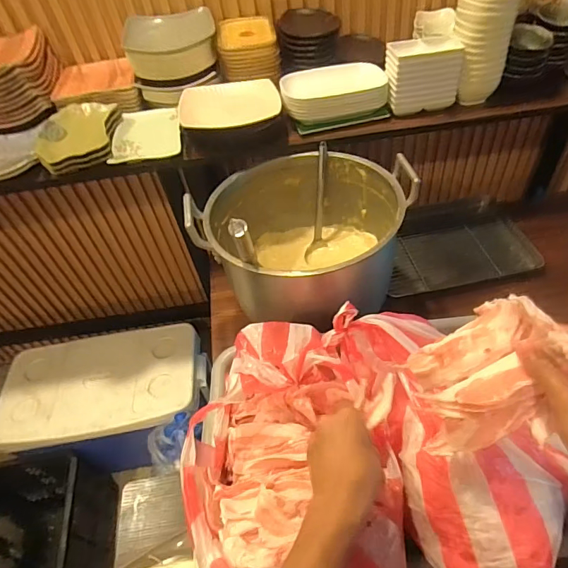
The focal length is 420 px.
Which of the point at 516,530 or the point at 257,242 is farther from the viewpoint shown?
the point at 257,242

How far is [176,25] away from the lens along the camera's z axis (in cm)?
97.4

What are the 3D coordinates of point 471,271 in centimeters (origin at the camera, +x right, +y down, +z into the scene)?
(47.3, -3.0, 101.6)

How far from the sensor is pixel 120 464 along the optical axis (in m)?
1.401

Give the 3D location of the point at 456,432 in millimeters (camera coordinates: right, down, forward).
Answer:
(165, 142, 377)

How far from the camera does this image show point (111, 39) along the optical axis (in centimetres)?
110.7

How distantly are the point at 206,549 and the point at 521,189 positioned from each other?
5.071ft

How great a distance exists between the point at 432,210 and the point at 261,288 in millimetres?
652

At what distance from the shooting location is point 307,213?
40.32 inches

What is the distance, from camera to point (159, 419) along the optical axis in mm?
1255

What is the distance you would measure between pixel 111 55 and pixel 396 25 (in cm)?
73.4

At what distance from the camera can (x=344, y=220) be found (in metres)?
1.009

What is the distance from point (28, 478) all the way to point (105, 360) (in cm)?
41.3

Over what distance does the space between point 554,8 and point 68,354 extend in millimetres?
1699

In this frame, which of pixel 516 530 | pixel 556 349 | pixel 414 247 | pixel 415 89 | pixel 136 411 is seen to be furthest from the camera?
pixel 136 411

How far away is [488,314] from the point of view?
1.303 ft

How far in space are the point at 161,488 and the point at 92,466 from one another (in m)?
0.736

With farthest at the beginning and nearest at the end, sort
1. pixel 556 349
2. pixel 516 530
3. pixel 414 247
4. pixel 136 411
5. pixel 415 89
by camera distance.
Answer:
pixel 136 411 → pixel 414 247 → pixel 415 89 → pixel 516 530 → pixel 556 349

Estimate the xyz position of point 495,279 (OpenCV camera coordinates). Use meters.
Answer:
(0.525, -0.011, 0.995)

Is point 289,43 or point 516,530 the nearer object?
point 516,530

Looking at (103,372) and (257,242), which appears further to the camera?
(103,372)

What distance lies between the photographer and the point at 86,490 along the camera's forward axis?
131.2 centimetres

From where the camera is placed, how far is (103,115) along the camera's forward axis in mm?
992
